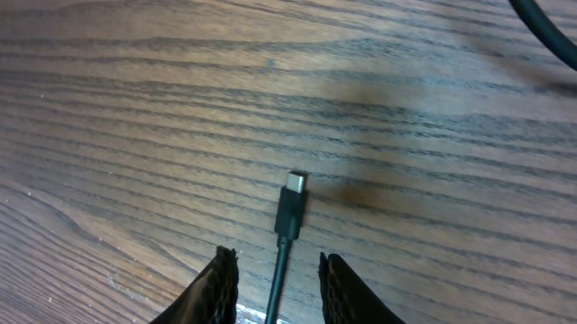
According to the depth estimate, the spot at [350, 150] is 0.12 m from the camera.
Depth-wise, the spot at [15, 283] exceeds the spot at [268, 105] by 0.05 m.
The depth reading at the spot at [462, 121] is 0.11 m.
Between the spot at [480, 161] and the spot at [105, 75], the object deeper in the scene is the spot at [105, 75].
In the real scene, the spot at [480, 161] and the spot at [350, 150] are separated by 0.05 m, point to point.
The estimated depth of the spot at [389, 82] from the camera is 0.12 m.
